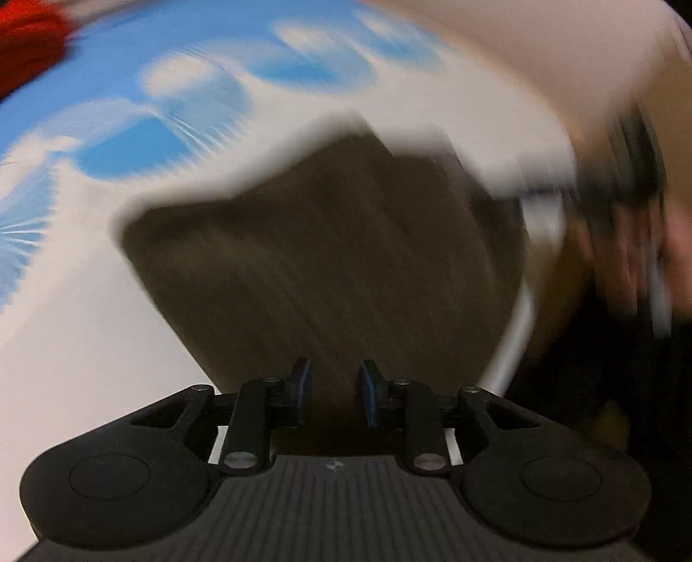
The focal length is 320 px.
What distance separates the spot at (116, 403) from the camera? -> That's 0.177 metres.
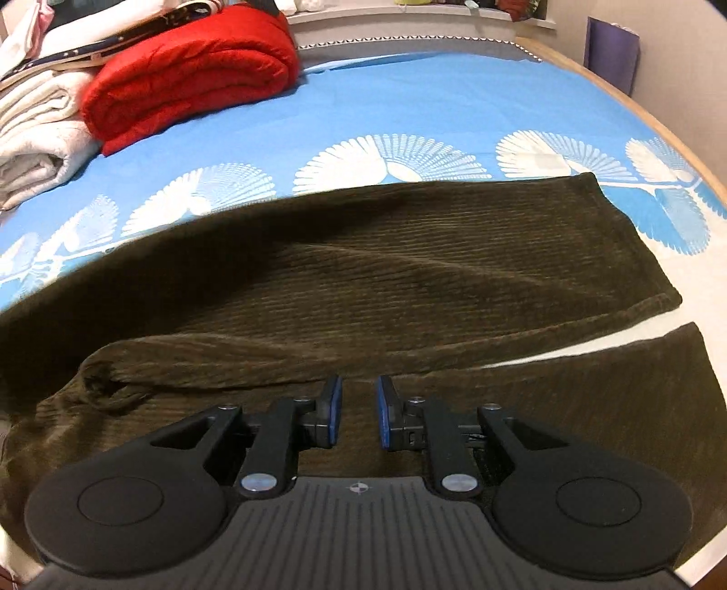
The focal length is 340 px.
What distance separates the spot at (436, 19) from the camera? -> That's 0.890 metres.
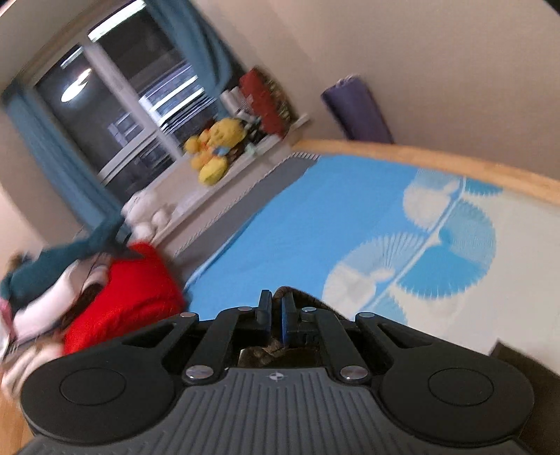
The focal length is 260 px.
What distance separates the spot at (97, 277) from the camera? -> That's 0.790 metres.
